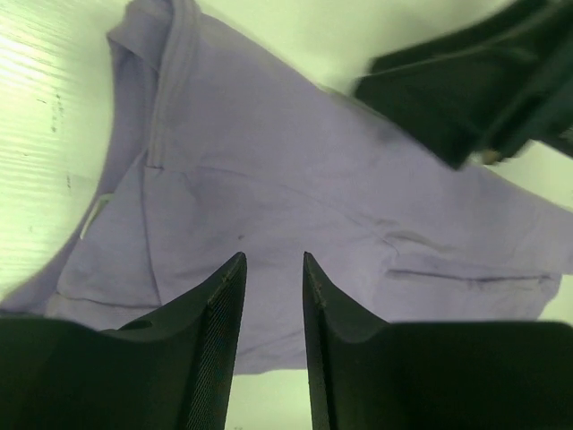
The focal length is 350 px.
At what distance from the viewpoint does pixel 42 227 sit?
198mm

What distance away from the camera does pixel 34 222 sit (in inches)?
7.69

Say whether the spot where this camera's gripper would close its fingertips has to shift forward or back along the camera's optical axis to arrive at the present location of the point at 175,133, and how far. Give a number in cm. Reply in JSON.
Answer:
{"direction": "forward", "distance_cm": 6.4}

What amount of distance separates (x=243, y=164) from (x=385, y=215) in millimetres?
148

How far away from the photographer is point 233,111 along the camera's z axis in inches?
8.88

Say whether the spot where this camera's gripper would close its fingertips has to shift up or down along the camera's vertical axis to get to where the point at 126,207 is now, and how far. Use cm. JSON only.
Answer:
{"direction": "up", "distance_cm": 2.3}

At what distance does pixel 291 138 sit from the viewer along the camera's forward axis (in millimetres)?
251

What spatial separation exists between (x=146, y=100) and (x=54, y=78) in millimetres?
45

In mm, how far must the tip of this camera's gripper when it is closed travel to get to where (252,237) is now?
117

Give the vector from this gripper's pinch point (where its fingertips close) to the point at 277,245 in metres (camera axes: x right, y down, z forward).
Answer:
(-0.001, 0.005, 0.128)

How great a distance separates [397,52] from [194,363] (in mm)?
257

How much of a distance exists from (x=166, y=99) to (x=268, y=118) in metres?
0.067

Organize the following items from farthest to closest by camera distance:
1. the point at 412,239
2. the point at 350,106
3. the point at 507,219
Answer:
1. the point at 507,219
2. the point at 412,239
3. the point at 350,106

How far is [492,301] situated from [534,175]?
177 millimetres

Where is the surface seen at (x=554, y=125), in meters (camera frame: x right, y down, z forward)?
(0.149, -0.051, 0.193)

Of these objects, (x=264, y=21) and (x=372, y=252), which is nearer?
(x=264, y=21)

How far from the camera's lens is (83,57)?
0.180 meters

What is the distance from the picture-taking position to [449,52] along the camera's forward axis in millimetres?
232

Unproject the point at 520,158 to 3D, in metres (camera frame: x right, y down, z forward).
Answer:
(0.263, -0.068, 0.391)

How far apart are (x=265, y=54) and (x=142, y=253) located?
15.1cm

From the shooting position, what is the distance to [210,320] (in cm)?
8.3

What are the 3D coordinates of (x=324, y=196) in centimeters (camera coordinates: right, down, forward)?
(3.0, -1.7, 28.3)

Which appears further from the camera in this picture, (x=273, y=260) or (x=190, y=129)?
(x=273, y=260)

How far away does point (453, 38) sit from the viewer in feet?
0.762

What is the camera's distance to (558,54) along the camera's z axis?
0.158 meters

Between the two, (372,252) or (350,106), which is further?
(372,252)

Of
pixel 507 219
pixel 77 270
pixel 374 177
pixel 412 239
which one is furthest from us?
pixel 507 219
